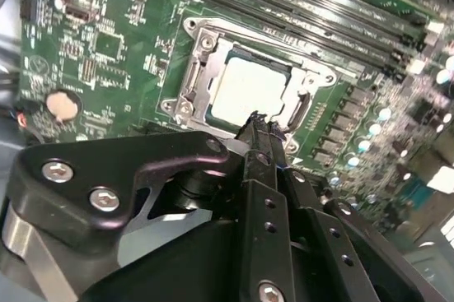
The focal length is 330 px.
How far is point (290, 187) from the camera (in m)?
0.116
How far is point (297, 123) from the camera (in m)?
0.224
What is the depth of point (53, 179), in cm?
6.7
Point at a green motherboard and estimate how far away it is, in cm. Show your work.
Position in the image: (331, 45)
Opposite edges: (20, 89), (453, 89)
Span in the image = 453 − 20 = 433 px
True span ≈ 28.6 cm
Distance from the camera = focal length × true span / span in the image = 330 × 28.6 / 433 = 21.8 cm
